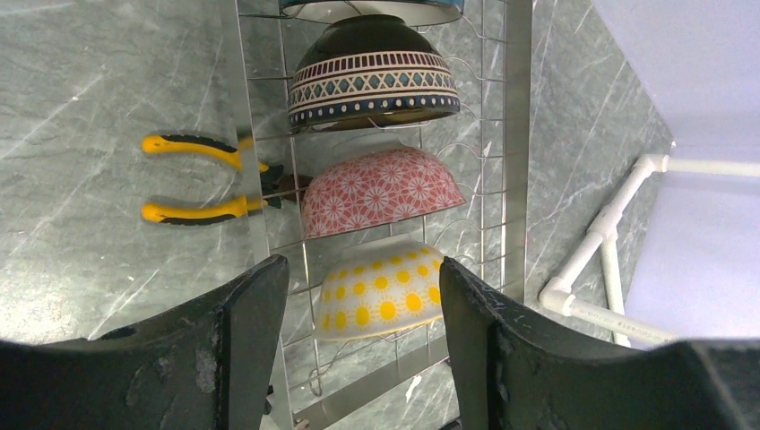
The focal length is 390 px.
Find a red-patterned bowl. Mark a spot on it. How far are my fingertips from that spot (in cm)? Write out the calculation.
Where the fingertips would meet: at (363, 262), depth ≈ 14.9 cm
Red-patterned bowl: at (386, 187), depth ≈ 22.0 cm
Forward = object depth − fingertip depth = 22.0 − 14.9 = 7.1 cm
Right of the fingertips ≈ 1.0 cm
Down from the fingertips ≈ -3.4 cm
Straight-line distance = √(forward² + right² + down²) = √(7.1² + 1.0² + (-3.4)²) = 7.9 cm
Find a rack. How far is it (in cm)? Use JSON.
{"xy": [312, 408], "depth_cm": 37.0}
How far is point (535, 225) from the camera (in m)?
0.567
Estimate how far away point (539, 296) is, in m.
0.600
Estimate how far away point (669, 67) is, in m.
0.655
